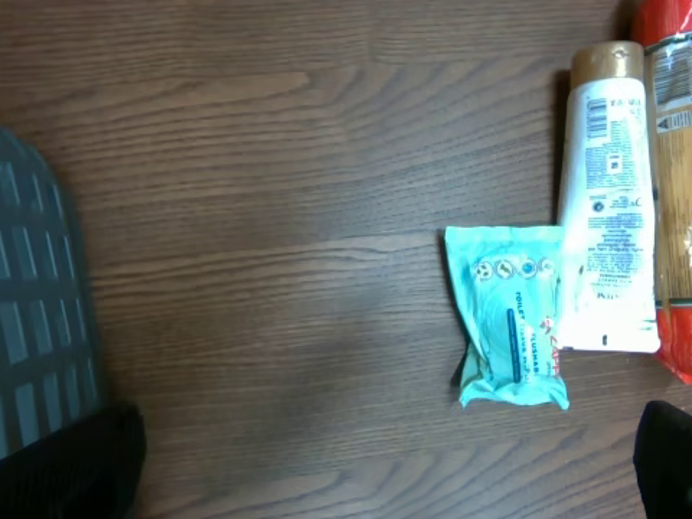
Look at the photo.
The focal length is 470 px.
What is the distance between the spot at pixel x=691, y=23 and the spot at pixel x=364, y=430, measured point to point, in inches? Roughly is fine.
about 14 inches
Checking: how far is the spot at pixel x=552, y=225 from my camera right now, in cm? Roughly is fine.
about 34 centimetres
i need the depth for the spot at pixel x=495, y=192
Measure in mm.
about 340 millimetres
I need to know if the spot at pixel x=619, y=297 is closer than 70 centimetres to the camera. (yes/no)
yes
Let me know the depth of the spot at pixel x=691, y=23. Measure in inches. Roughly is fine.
about 11 inches
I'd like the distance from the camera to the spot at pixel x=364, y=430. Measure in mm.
about 333 millimetres
